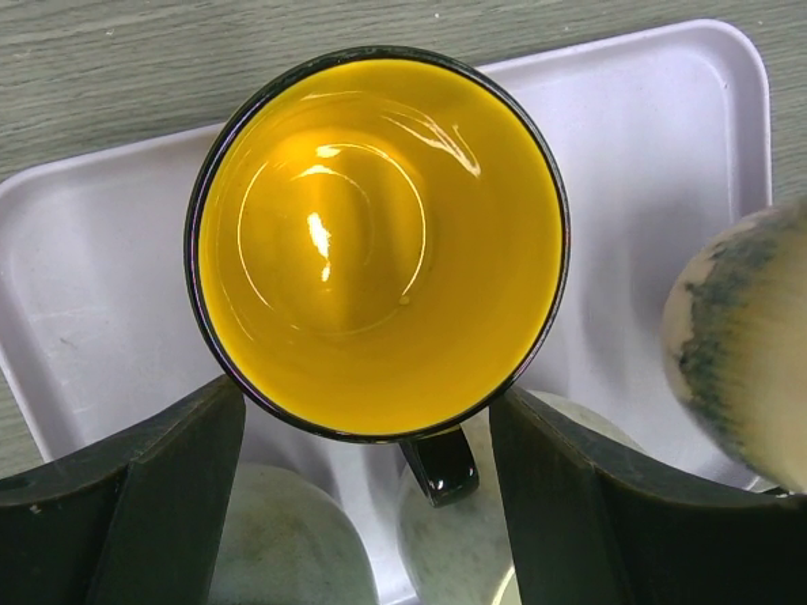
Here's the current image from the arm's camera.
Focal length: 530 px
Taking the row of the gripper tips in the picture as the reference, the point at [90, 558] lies below it.
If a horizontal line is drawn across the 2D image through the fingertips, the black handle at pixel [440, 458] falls below it.
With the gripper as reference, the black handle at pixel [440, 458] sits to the right.
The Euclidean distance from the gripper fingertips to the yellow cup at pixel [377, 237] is 2 inches.
